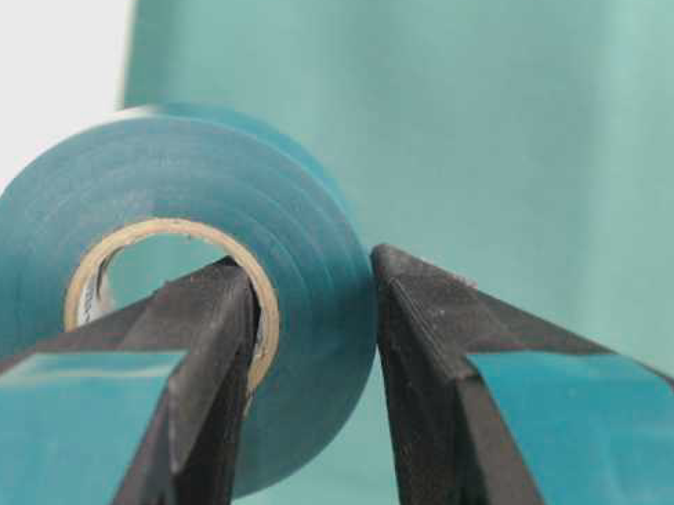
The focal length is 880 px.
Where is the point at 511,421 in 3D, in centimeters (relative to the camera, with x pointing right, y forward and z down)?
(1.6, 8.0, 1.5)

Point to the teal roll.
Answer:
[156,224]

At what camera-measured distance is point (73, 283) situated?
0.126m

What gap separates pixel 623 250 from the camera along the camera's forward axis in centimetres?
27.0

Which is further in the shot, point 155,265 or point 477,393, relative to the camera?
point 155,265

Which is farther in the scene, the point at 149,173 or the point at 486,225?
the point at 486,225

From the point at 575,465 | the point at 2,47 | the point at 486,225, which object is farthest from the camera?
the point at 486,225

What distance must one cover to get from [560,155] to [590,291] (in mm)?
42

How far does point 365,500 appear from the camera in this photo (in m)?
0.252

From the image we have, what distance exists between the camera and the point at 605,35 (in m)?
0.274

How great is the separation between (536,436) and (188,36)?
200mm

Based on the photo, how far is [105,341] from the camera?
0.337 ft

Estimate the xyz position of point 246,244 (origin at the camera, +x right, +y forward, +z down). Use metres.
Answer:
(-0.013, 0.128, -0.001)

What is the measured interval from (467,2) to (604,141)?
59 millimetres

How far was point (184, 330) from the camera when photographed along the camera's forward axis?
0.103 metres

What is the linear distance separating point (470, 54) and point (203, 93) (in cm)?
8.1

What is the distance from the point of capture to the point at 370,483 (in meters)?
0.252

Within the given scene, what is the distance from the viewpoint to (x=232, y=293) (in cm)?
11.9
